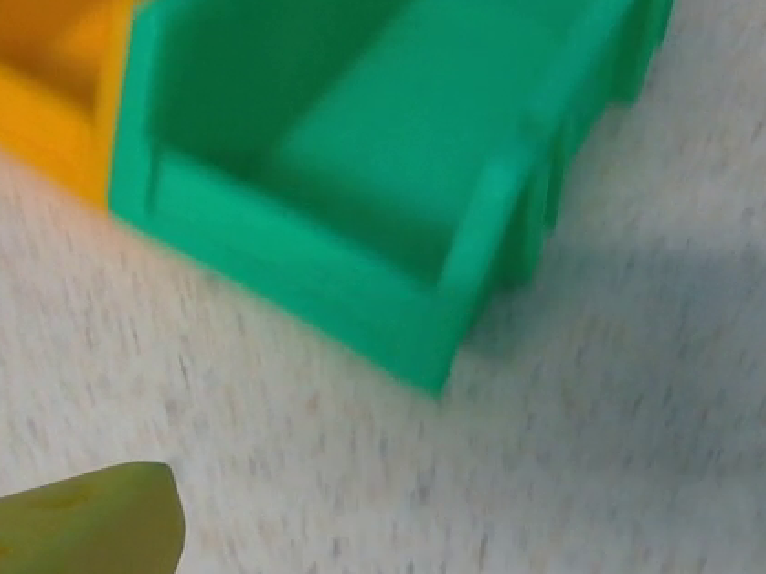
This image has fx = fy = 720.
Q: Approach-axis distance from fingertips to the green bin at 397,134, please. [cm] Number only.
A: 19.2
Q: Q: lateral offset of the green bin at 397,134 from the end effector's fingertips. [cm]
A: 3.8 to the left
